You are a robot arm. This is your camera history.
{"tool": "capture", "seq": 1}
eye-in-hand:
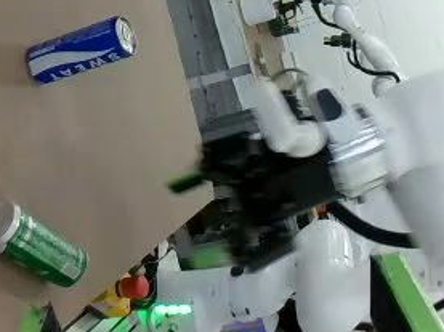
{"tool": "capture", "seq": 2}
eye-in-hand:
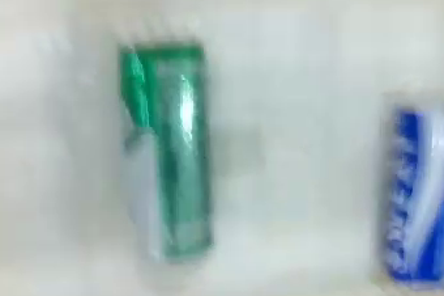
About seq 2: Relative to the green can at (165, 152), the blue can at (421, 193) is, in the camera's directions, 6.7 inches to the right, 0.9 inches down and 1.5 inches forward.
